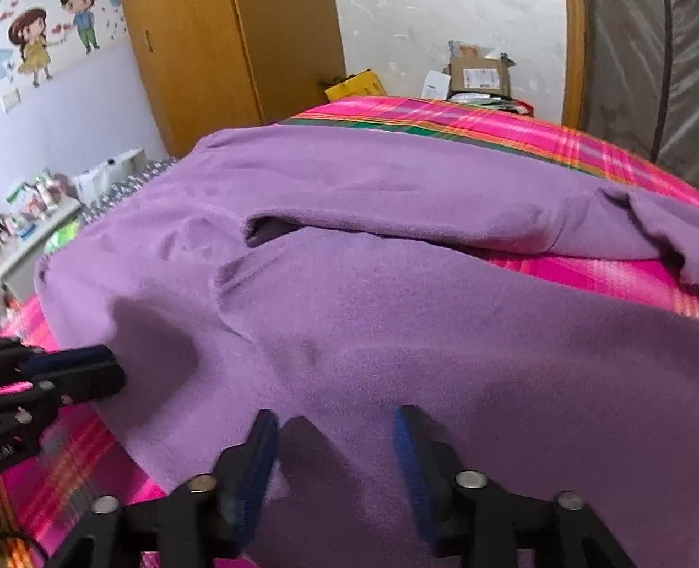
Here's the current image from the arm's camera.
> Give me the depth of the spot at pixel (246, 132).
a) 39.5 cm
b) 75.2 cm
a
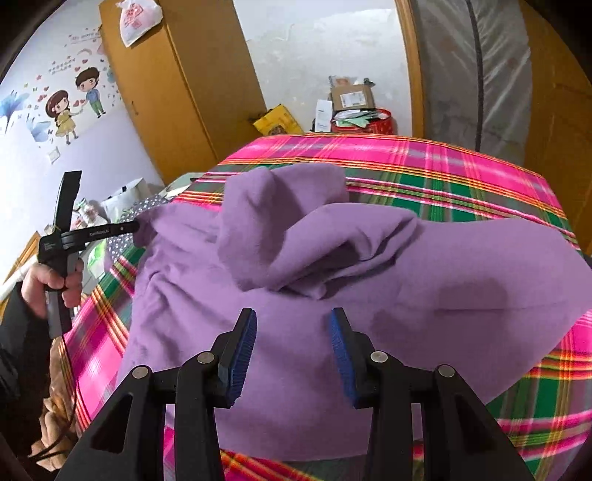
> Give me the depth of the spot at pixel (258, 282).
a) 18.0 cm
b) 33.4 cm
a
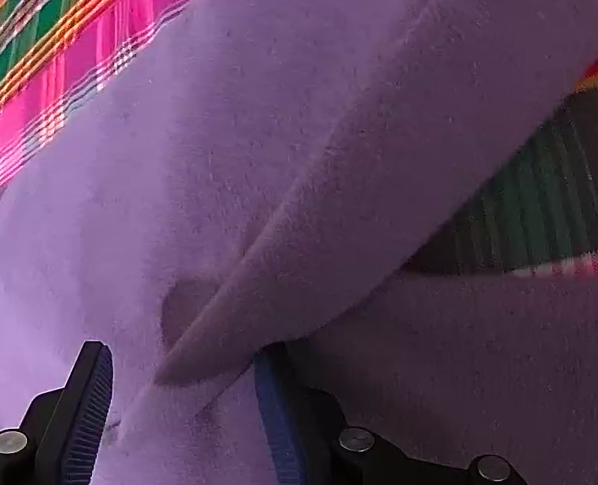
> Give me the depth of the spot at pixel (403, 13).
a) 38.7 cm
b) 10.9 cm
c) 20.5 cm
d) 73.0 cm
b
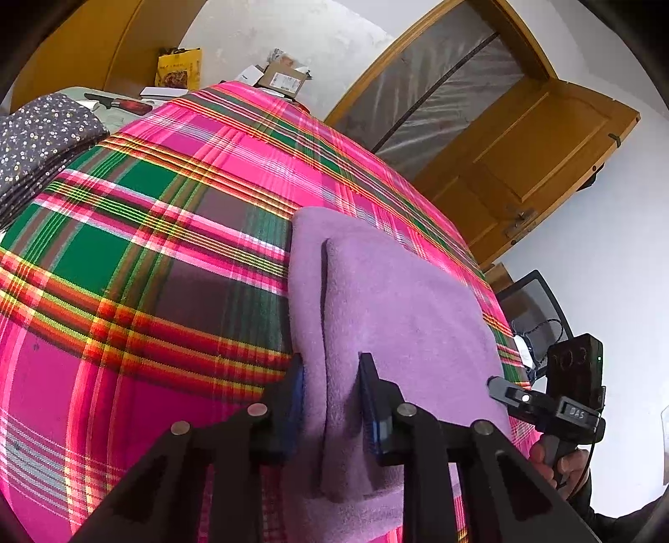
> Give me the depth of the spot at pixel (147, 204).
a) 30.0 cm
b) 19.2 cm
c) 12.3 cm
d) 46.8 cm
c
